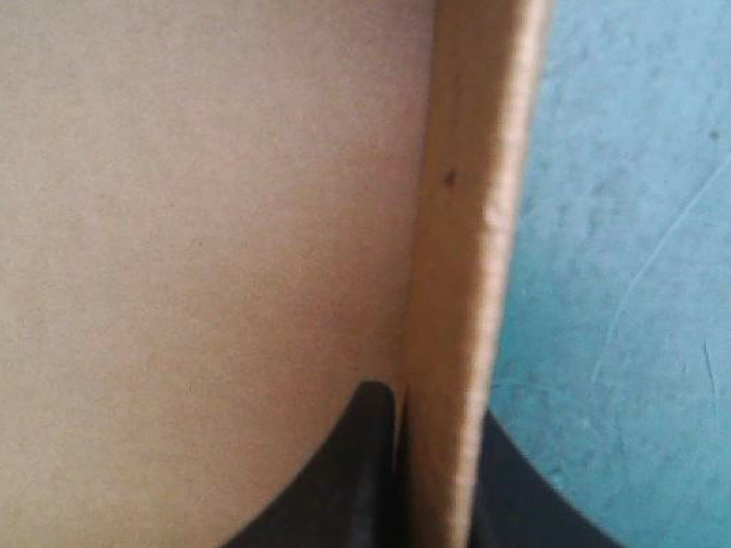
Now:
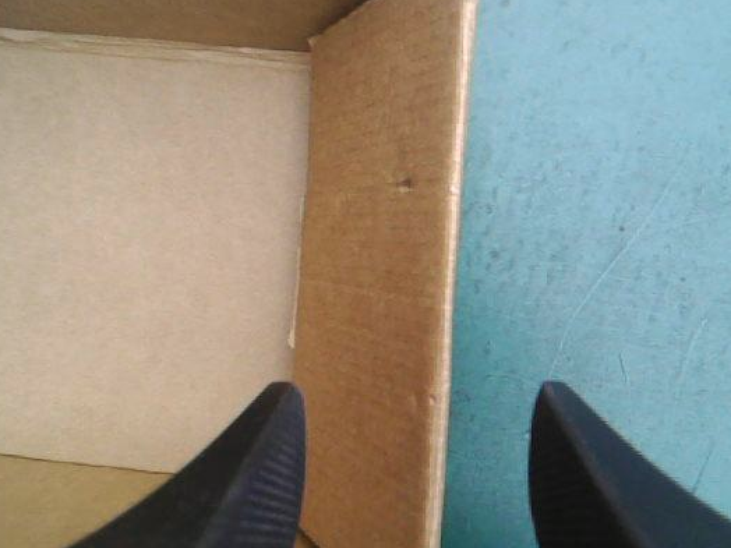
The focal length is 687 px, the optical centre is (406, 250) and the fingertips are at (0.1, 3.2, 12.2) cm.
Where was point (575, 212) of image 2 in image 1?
[637, 109]
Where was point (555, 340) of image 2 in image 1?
[601, 326]
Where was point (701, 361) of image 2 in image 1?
out of view
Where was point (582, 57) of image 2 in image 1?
out of view
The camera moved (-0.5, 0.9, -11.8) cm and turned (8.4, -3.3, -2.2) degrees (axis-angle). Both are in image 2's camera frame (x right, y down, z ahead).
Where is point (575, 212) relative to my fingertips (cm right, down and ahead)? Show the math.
Match in image 1: (637, 109)
Lens distortion: small
With the camera's turn undone = (637, 109) rotated by (-8.4, 3.3, 2.2) degrees = (681, 219)
Parallax in x = 681 - 575 = 106 px
Pixels from centre = 681 - 406 = 275 px
Depth = (focal length × move right - pixels from centre × move ahead) / parallax = (687 × (-0.5) - 275 × (-11.8)) / 106 = (-343.5 - (-3245)) / 106 = 2901.5 / 106 = 27.4 cm
Right of the camera = (x - centre x) × depth / focal length = (575 - 406) × 27.4 / 687 = 6.7 cm
Down from the camera = (y - centre y) × depth / focal length = (212 - 250) × 27.4 / 687 = -1.5 cm
From the fingertips = (right, down, depth) - fingertips = (6.7, -1.5, 27.4) - (0.1, 3.2, 12.2) = (6.6, -4.7, 15.2) cm
Would the fingertips close on that exact spot? no
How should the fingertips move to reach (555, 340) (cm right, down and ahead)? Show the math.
Match in image 1: (601, 326)
Lens distortion: small
With the camera's turn undone = (601, 326) rotated by (-8.4, 3.3, 2.2) degrees = (646, 442)
Parallax in y = 442 - 340 = 102 px
Pixels from centre = 442 - 250 = 192 px
Depth = (focal length × move down - pixels from centre × move ahead) / parallax = (687 × 0.9 - 192 × (-11.8)) / 102 = (618.3 - (-2265.6)) / 102 = 2883.9 / 102 = 28.3 cm
Right of the camera = (x - centre x) × depth / focal length = (555 - 406) × 28.3 / 687 = 6.1 cm
Down from the camera = (y - centre y) × depth / focal length = (340 - 250) × 28.3 / 687 = 3.7 cm
From the fingertips = (right, down, depth) - fingertips = (6.1, 3.7, 28.3) - (0.1, 3.2, 12.2) = (6.0, 0.5, 16.1) cm
Would the fingertips close on that exact spot? no
